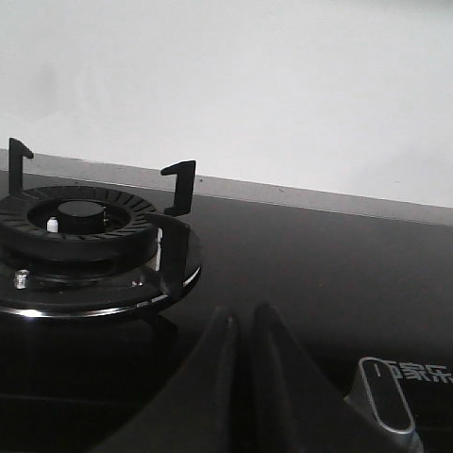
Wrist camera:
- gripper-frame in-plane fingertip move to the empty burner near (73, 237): 11 cm to the left / 5 cm down
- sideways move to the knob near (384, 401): 5 cm to the right
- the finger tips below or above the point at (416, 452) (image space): above
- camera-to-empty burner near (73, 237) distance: 30 cm
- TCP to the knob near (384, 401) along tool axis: 5 cm
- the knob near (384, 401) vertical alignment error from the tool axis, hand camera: 6 cm down
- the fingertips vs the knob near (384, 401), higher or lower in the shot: higher
